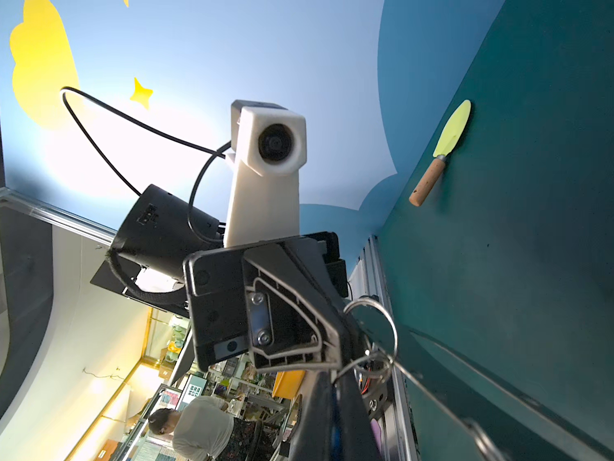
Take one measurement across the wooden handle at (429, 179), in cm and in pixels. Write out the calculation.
Real size ≈ 9.3 cm
Opposite edges: (413, 204), (444, 156)
Size in pixels = sqrt((444 - 413)^2 + (204 - 156)^2) = 57 px
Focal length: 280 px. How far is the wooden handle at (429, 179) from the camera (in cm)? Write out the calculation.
Distance = focal length * real size / size in pixels = 280 * 9.3 / 57 = 45.7 cm
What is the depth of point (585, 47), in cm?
27.1
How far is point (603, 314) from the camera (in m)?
0.178
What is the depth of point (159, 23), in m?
0.568
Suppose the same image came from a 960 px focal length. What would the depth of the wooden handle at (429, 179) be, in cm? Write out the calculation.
Distance = focal length * real size / size in pixels = 960 * 9.3 / 57 = 156.6 cm
